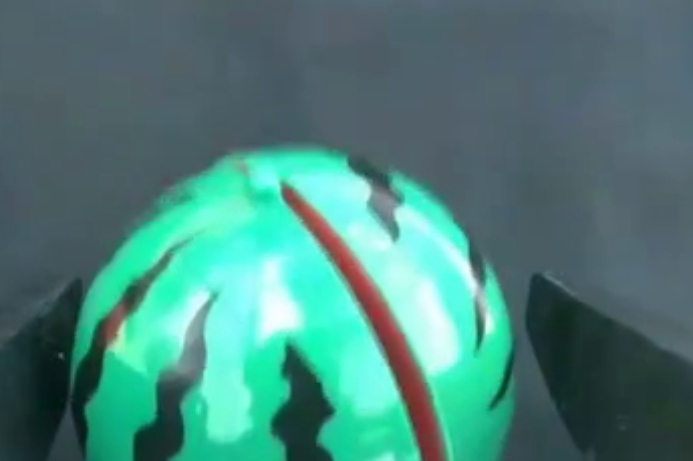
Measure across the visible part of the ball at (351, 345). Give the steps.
Real size ≈ 5.7 cm
Endpoints: (71, 345), (512, 345)
Apparent size = 512 − 71 = 441 px
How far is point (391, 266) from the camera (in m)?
0.08
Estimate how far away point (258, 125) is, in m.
0.13
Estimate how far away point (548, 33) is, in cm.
13.6
